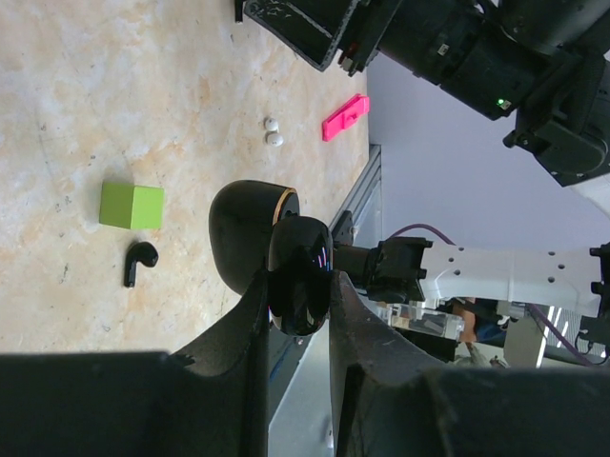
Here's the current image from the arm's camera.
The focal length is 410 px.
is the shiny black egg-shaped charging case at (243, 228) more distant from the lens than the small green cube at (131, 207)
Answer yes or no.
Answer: No
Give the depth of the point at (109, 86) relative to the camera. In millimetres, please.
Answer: About 236 mm
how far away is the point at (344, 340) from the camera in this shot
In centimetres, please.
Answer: About 10 cm
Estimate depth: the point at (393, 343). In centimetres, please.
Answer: About 9 cm
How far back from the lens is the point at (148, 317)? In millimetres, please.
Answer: About 294 mm
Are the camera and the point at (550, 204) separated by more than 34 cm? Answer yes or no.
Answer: Yes
